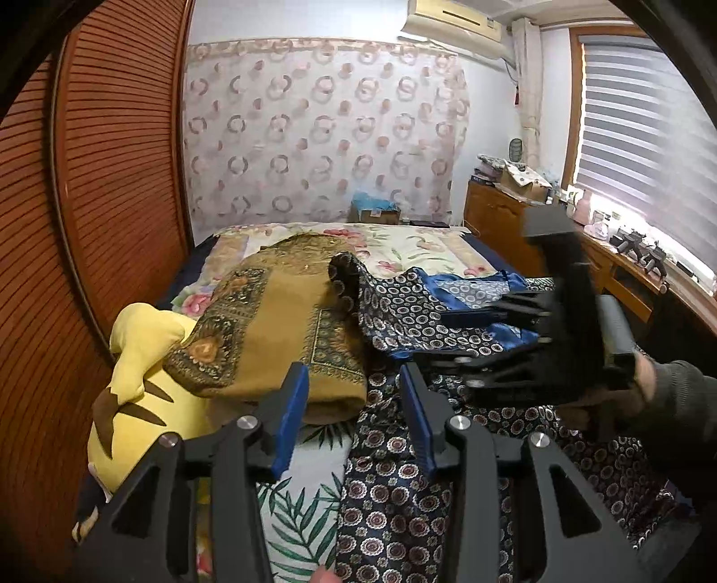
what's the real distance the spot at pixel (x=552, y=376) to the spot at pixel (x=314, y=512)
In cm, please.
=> Around 18.6 cm
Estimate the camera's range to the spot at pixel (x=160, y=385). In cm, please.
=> Around 34.8 cm
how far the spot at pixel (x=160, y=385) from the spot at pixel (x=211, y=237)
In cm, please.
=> Around 103.2 cm
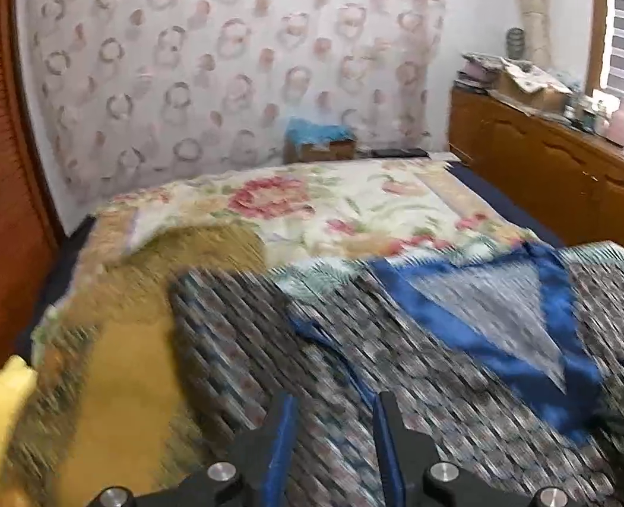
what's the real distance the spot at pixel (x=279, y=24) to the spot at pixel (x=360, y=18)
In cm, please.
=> Around 43.3 cm
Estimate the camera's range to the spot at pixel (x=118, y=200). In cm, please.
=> Around 115.4 cm
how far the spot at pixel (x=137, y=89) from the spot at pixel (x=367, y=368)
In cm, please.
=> Around 189.6 cm
